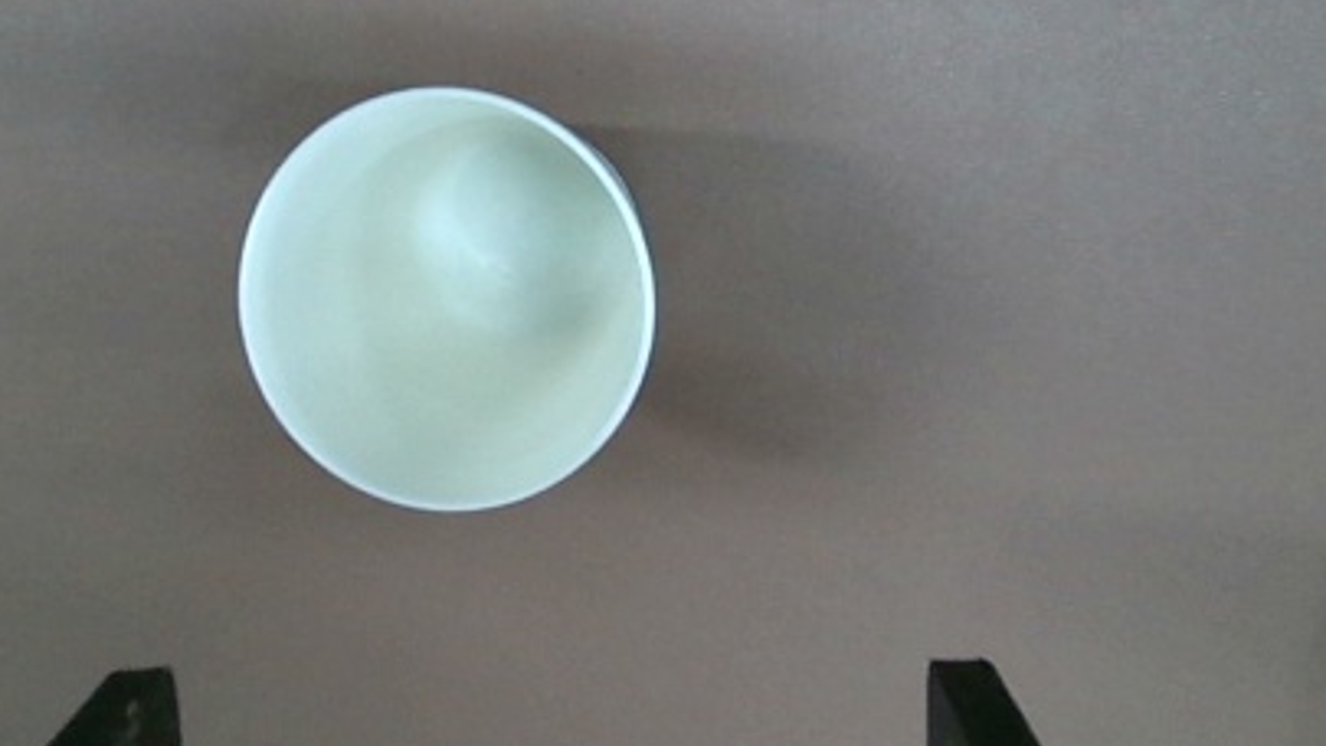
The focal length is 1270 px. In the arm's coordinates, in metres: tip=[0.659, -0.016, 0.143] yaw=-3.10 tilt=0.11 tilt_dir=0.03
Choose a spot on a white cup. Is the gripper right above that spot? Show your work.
White cup: pixel (443, 283)
Spot straight below the gripper: (649, 400)
Offset right in the picture ~ -0.046 m
Offset up in the picture ~ 0.031 m
Picture right, in the arm's axes = (cos(yaw), sin(yaw)) = (cos(-3.10), sin(-3.10)) = (-0.999, -0.042)
Picture up, in the arm's axes = (-sin(yaw), cos(yaw)) = (0.042, -0.999)
Move = offset right * picture right + offset up * picture up = -0.046 * (-0.999, -0.042) + 0.031 * (0.042, -0.999) = (0.047, -0.029) m
New position = tip + move = (0.659, -0.016) + (0.047, -0.029) = (0.706, -0.045) m
Length of the move = sqrt(0.047**2 + (-0.029)**2) = 0.055 m
Lined up (within 0.02 m)? 0.055 >= 0.02, so no
